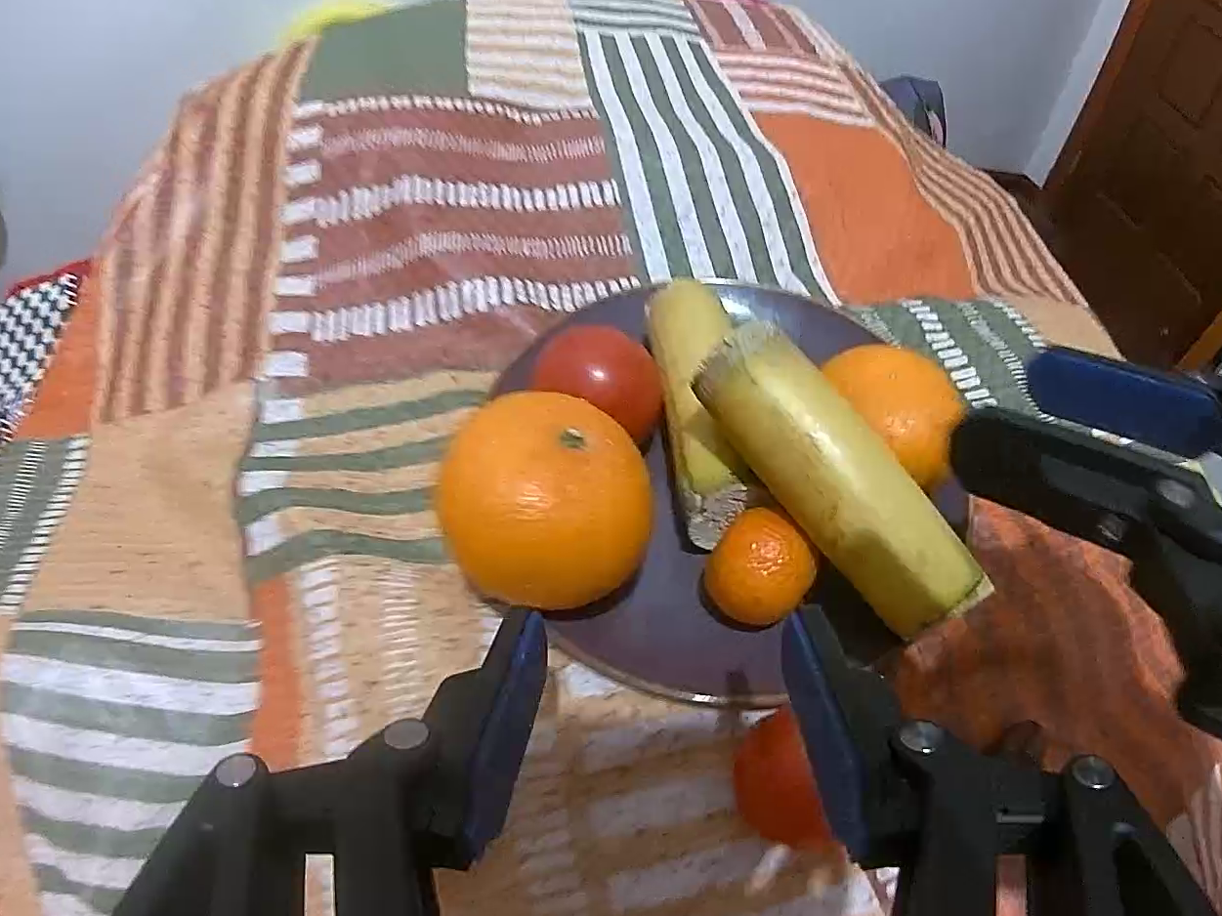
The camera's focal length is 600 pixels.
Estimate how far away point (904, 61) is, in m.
1.22
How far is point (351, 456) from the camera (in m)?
0.22
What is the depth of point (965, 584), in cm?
15.8
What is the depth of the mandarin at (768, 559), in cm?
18.6
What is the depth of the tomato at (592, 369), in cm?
21.8
